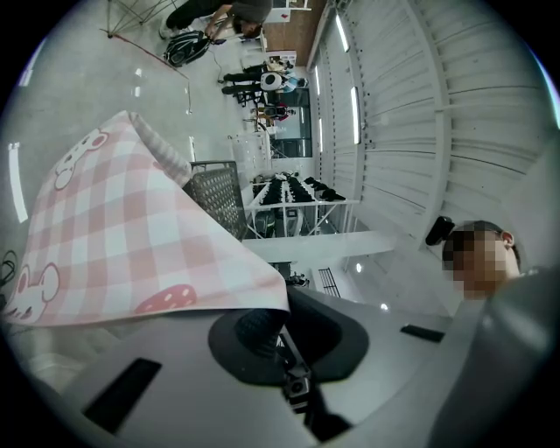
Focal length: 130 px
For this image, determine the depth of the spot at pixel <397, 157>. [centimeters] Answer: around 139.0 centimeters
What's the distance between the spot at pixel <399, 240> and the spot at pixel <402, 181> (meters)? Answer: around 0.876 meters
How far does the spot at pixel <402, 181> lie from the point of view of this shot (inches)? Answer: around 56.3 inches
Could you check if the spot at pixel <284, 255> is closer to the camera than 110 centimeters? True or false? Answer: false
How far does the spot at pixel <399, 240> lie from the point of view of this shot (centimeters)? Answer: around 161.0 centimeters
